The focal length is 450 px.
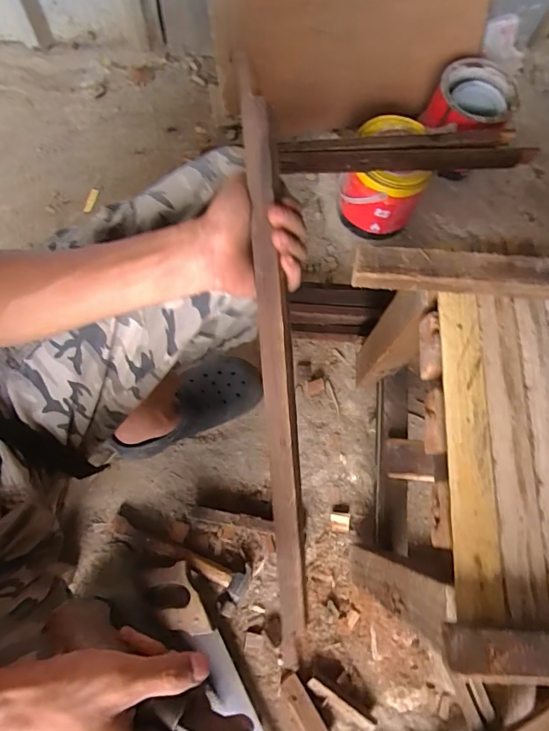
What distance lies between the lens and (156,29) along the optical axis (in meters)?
0.975

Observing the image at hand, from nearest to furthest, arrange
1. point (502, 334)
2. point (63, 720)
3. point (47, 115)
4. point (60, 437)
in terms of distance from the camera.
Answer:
point (63, 720), point (502, 334), point (60, 437), point (47, 115)

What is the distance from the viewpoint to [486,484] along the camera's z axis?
1.218 ft

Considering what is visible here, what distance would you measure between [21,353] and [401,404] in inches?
20.51

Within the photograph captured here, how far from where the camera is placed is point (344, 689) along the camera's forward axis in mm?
677

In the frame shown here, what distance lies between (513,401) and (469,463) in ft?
0.232

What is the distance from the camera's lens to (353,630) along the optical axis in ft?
2.321

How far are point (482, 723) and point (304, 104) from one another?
1.128 m

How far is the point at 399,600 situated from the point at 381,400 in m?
0.299

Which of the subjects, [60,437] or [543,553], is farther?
[60,437]

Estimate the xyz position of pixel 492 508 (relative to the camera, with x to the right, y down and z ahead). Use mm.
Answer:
(179, 118, 365)

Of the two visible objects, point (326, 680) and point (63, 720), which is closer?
point (63, 720)

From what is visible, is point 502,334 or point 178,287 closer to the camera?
point 178,287

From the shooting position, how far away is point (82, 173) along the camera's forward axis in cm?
92.7

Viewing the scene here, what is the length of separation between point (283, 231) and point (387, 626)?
63.7 cm

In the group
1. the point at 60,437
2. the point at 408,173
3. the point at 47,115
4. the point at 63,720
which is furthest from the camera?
the point at 47,115

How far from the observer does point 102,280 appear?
0.363 m

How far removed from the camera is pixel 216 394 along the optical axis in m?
0.761

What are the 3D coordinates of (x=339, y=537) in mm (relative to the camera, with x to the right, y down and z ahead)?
(109, 289, 751)

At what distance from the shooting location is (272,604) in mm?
720

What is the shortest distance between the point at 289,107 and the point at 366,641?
1022 millimetres

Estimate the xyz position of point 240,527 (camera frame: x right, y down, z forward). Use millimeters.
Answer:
(-58, 274, 756)

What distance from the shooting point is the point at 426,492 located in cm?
74.3
